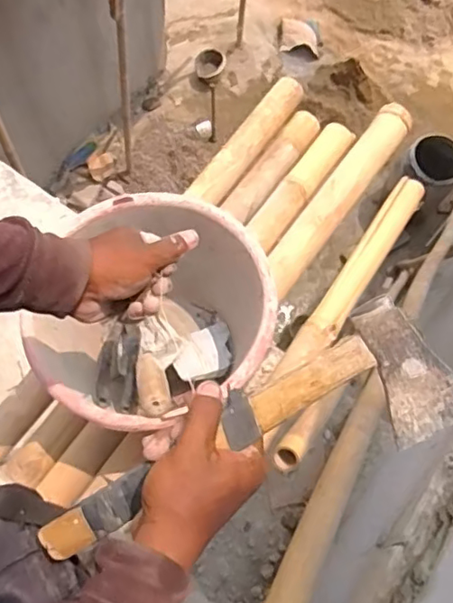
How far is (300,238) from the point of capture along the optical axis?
0.898 metres

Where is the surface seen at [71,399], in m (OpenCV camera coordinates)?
(-0.168, 0.106, 0.607)

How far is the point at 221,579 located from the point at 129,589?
106.3 cm

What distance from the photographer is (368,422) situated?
50.33 inches

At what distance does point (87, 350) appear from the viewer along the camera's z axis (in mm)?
783

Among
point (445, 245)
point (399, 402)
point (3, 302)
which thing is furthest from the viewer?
point (445, 245)

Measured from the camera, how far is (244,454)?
0.406 metres

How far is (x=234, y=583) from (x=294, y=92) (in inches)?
41.42

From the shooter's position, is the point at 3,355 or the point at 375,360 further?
the point at 3,355

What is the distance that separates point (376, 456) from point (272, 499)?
0.293m

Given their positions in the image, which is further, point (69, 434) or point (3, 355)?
point (3, 355)

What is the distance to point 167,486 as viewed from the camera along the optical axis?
37.7 cm

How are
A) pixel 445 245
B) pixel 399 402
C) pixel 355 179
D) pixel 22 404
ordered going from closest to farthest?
pixel 399 402, pixel 22 404, pixel 355 179, pixel 445 245

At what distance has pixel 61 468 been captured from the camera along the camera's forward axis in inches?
30.32

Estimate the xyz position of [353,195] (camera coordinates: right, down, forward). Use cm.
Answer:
(20.1, -16.9, 93.7)

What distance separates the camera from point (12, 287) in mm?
430

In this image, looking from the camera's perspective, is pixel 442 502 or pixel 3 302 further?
pixel 442 502

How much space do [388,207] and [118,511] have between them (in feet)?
2.310

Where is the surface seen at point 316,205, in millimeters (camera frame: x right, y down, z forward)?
(141, -151, 926)

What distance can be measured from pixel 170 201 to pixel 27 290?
0.292 m

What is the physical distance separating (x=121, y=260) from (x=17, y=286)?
8.8 cm

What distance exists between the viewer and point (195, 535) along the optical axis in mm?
370

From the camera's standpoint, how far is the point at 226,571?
4.266ft
